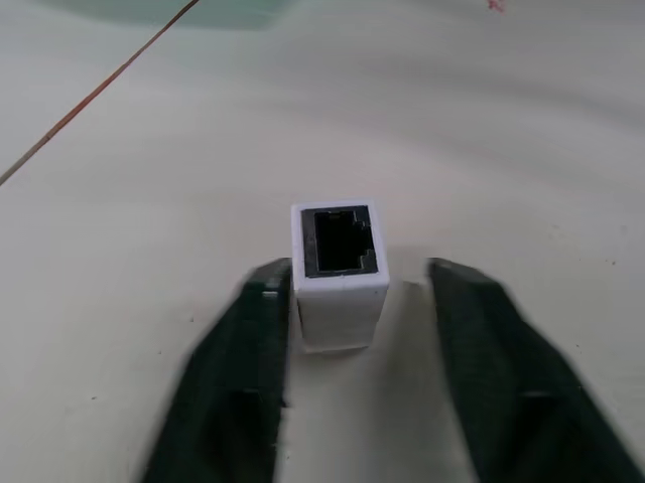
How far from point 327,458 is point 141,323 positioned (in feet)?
0.175

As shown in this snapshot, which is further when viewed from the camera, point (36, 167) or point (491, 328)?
point (36, 167)

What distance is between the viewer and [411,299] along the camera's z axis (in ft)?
0.337

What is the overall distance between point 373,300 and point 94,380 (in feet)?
0.211

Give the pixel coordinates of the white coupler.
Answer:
(339, 273)

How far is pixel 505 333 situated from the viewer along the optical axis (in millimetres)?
69

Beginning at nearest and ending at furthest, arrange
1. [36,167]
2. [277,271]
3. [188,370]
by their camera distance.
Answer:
[188,370] → [277,271] → [36,167]

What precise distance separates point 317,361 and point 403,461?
0.028 meters

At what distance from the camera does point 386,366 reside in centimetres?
9.4

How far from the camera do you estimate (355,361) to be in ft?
0.310

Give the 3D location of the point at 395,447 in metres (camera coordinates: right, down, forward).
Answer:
(0.015, 0.042, 0.082)

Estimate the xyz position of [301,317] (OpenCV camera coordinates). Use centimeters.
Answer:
(-0.5, 1.7, 8.9)

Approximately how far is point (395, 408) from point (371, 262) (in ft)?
0.111

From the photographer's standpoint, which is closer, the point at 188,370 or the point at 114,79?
the point at 188,370

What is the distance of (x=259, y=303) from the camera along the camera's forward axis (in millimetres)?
81

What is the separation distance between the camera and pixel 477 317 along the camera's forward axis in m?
0.076

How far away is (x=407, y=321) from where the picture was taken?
0.327 feet

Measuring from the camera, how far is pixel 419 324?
9.9 centimetres
